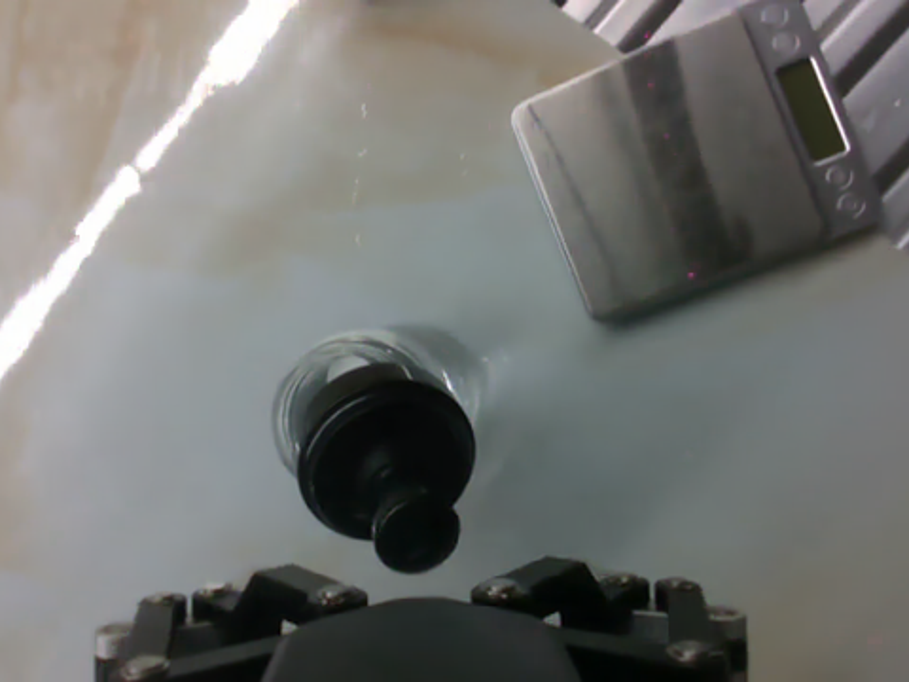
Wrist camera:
Question: What's the grasp width for the black lid?
Answer: 2.4 inches

